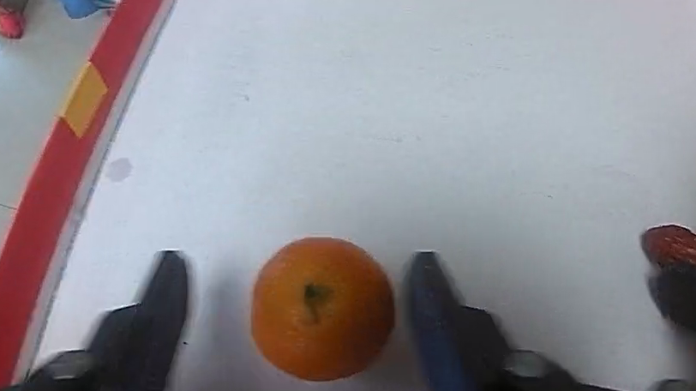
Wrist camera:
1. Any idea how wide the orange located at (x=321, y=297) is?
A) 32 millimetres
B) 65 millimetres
A)
